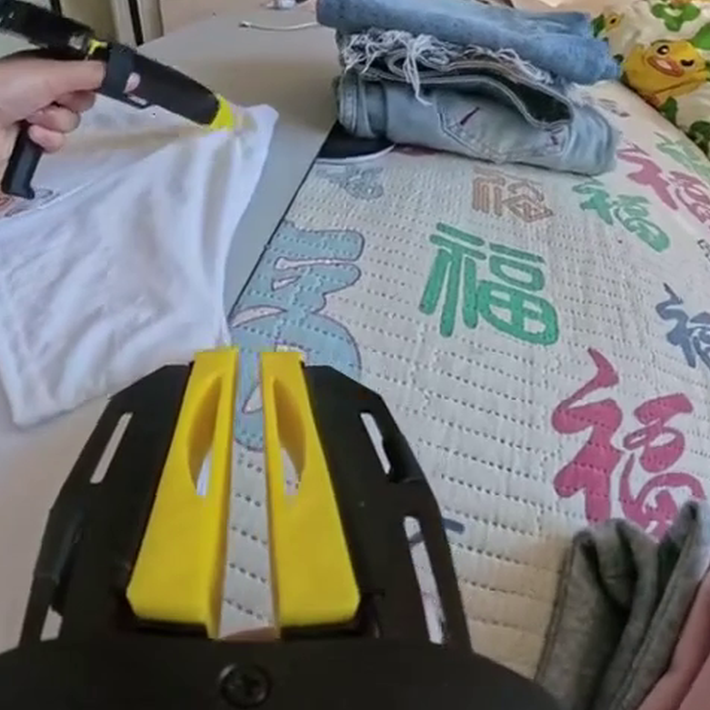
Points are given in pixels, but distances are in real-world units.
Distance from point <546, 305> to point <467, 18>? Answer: 11.9 in
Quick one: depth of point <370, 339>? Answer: 11.0 in
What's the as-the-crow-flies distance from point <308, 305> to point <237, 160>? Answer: 7.8 in
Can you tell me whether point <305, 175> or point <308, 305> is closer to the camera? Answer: Point <308, 305>
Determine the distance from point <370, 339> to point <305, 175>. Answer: 8.4 in
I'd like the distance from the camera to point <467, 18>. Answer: 14.0 in
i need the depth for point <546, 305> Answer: 13.0 in
